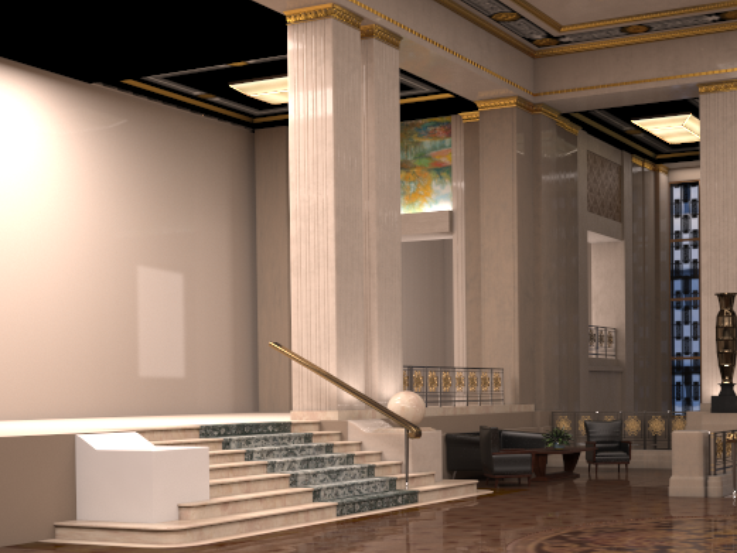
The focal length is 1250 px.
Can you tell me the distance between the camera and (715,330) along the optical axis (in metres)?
20.1

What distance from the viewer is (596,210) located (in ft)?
81.7

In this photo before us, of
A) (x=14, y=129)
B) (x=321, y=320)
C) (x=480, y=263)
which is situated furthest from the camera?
(x=480, y=263)

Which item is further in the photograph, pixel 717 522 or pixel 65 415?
pixel 65 415

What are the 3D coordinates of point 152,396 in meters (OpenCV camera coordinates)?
(-3.70, 2.08, 21.67)

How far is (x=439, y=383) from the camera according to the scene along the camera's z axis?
19054 mm

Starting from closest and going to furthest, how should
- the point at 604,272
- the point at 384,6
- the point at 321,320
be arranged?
the point at 321,320 → the point at 384,6 → the point at 604,272

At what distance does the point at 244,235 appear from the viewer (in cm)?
2422

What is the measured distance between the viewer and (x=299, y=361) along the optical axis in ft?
51.7

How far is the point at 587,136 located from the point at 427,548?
15.6m

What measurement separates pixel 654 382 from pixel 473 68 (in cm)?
1034

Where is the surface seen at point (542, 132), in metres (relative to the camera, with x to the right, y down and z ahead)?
(3.06, -2.52, 22.10)

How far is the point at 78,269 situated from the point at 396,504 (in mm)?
8325

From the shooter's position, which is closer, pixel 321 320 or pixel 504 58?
pixel 321 320

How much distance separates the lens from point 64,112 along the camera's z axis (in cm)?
2043

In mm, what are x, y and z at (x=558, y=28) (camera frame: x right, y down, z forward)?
(3125, -4038, 20805)

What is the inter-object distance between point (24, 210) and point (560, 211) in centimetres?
937

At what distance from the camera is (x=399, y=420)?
14950 millimetres

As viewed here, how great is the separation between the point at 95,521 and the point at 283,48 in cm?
910

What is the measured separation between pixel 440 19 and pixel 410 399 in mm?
6274

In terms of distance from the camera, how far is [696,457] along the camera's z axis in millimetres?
14836

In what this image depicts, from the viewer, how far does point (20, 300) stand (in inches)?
761

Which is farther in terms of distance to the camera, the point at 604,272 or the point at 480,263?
the point at 604,272
